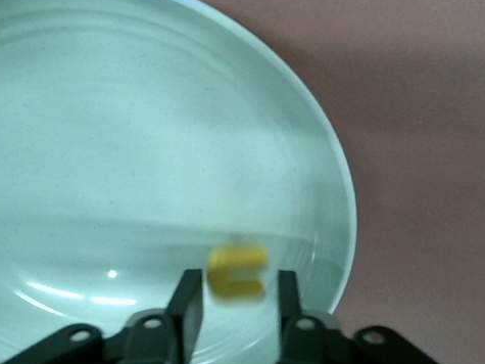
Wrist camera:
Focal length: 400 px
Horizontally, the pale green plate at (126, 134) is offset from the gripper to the left.
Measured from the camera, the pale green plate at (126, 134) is 153 millimetres away.
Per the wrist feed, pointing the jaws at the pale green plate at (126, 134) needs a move up.
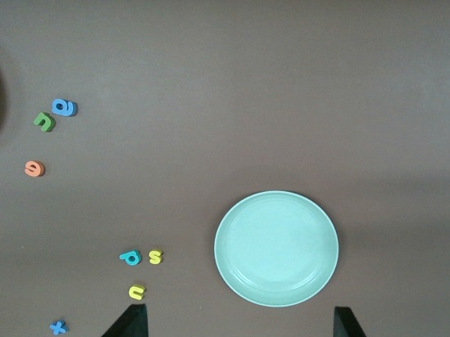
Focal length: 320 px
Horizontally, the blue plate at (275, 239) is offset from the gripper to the right.
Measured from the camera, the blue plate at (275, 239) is 525 millimetres away.
